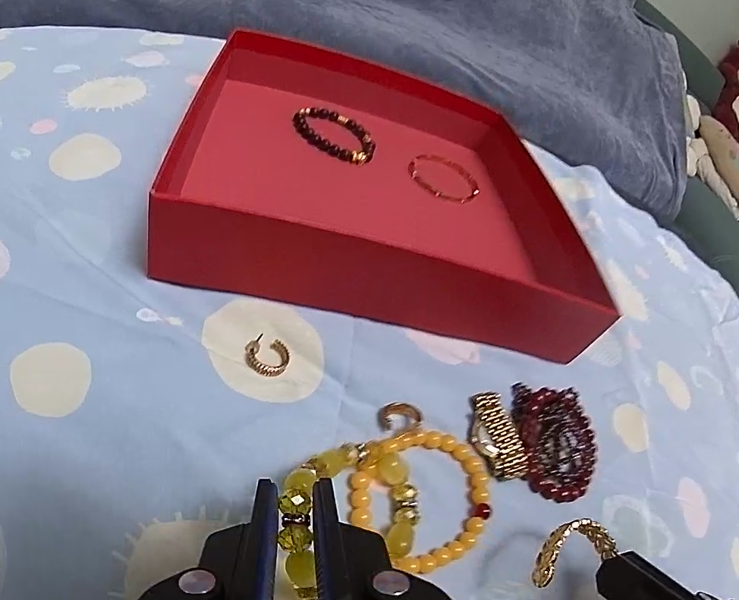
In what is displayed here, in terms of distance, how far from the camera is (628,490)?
0.225 meters

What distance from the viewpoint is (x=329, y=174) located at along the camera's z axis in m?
0.299

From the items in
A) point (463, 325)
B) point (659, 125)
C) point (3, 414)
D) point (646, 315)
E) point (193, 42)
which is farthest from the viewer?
point (659, 125)

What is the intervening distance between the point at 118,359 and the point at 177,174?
0.096 m

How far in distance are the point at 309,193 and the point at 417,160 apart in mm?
117

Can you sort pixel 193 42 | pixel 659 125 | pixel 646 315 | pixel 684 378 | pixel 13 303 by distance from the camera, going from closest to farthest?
pixel 13 303 → pixel 684 378 → pixel 646 315 → pixel 193 42 → pixel 659 125

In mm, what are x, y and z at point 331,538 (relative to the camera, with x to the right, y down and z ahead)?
(-7, 49, 88)

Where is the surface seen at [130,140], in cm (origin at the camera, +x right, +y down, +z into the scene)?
(-14.4, -10.6, 25.4)

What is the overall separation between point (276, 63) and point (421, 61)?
2.005 ft

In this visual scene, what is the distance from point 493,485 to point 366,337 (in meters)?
0.090

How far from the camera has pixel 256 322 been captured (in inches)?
7.85

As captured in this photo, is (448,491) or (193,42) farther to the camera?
(193,42)

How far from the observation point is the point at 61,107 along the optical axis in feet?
0.854

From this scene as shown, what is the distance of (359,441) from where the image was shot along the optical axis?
18.1cm

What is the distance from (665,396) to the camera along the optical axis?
30.4cm

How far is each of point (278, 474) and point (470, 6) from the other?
1.287 metres

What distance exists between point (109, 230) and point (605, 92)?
139.8 cm

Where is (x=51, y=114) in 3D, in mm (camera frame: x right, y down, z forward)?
(-210, -139, 250)

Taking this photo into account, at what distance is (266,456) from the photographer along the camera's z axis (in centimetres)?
16.1

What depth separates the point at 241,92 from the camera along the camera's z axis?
0.338m

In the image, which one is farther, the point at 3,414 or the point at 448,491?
the point at 448,491

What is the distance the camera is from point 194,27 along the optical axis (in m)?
0.711

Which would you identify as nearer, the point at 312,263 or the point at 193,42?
the point at 312,263
